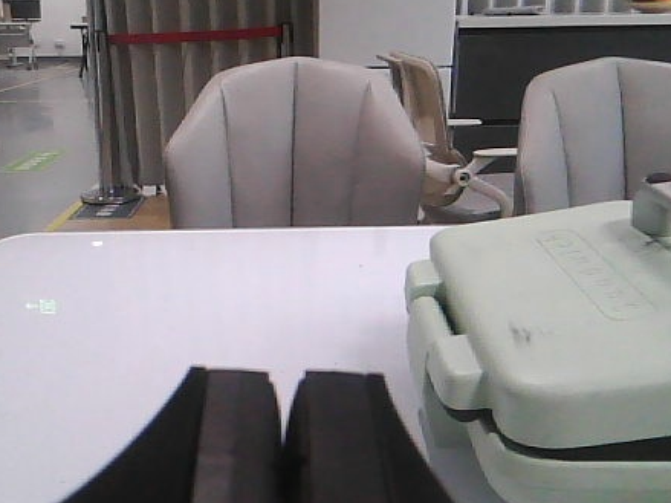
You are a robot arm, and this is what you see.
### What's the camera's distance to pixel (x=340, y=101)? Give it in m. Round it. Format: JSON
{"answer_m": 1.45}

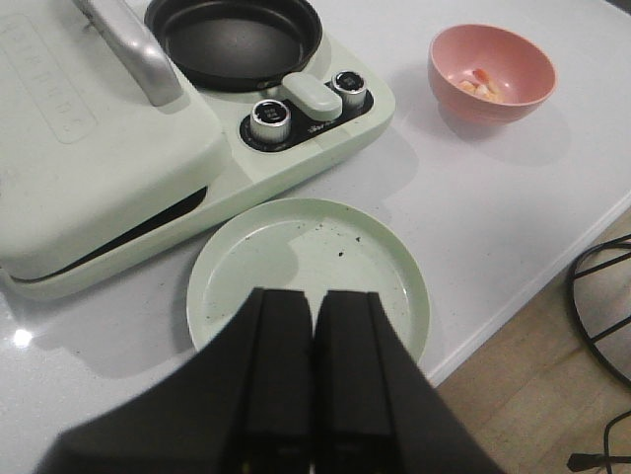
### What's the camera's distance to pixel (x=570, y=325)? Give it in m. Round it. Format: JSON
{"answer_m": 1.29}

